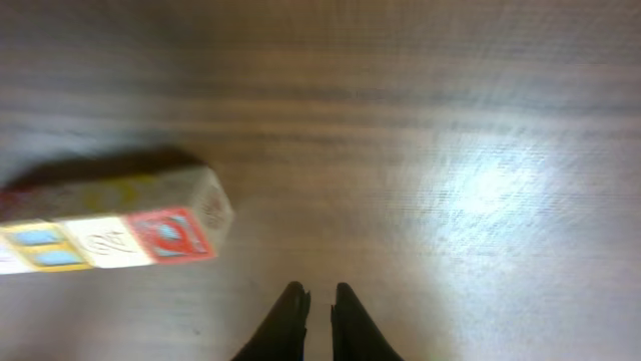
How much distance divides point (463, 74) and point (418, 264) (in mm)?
107

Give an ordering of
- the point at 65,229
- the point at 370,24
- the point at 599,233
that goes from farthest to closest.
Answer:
the point at 599,233, the point at 65,229, the point at 370,24

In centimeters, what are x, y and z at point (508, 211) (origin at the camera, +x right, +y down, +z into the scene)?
(9.5, 1.6, 16.1)

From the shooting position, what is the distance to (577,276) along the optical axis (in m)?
0.184

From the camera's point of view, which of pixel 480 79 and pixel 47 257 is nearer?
pixel 480 79

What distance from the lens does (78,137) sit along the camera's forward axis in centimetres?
15.1

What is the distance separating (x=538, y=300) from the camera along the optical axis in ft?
0.649

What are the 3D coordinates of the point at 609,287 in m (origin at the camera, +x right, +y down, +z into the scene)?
(0.170, 0.063, 0.188)

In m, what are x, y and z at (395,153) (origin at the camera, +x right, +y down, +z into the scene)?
(0.035, -0.011, 0.147)

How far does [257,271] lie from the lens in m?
0.196

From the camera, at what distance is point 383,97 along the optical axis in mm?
133

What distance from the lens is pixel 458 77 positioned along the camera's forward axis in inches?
5.00

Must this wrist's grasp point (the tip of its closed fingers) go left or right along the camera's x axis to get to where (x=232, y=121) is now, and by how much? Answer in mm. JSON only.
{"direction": "left", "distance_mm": 37}

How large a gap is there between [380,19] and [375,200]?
8.2cm

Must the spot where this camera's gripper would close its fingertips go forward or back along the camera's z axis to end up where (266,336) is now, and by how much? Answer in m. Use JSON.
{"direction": "back", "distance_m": 0.032}

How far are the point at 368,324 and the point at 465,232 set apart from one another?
123 mm

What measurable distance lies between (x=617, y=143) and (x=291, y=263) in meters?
0.166

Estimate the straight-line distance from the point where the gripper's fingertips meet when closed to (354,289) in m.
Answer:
0.113

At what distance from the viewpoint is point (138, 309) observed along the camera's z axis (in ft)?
0.739

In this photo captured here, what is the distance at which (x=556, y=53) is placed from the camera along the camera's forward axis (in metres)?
0.120

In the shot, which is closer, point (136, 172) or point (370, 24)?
point (370, 24)

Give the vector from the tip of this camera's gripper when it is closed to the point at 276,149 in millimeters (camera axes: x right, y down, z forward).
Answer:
(-18, -48, 54)

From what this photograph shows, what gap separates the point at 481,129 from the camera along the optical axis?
0.138 m

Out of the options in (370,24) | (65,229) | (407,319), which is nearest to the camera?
(370,24)

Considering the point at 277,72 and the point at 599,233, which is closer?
the point at 277,72

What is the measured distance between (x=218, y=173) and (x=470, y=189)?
4.78 inches

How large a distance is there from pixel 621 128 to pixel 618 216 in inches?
2.01
